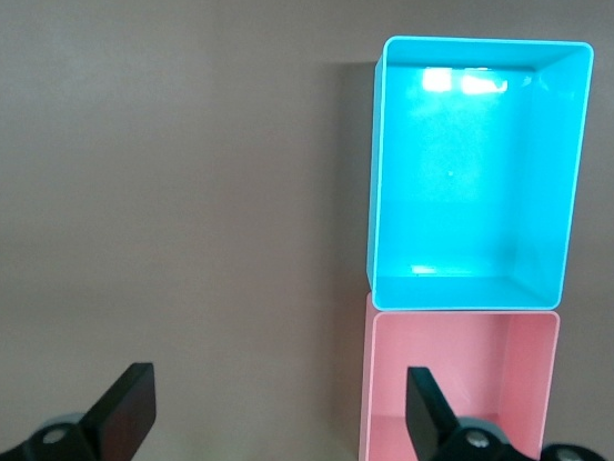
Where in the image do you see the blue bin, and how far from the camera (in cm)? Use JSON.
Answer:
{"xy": [375, 174], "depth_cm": 53.9}

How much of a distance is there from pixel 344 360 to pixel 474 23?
0.510 metres

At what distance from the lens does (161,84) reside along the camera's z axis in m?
0.564

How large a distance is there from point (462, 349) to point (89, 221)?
0.577m

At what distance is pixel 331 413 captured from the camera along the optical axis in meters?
0.676

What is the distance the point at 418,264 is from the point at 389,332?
0.364ft

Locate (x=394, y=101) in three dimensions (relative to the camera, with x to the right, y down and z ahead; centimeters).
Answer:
(11.9, -17.5, 57.7)

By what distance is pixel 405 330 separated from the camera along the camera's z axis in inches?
25.39

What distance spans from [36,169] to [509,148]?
0.654 m

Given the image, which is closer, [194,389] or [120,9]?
[120,9]

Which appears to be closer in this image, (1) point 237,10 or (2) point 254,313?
(1) point 237,10

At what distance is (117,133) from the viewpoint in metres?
0.576

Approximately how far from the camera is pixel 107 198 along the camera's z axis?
1.949 ft

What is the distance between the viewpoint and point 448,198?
608mm

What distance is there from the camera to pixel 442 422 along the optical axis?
0.378ft

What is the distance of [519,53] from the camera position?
513 mm

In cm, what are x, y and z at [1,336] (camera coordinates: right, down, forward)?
(-44.7, 15.4, 63.3)
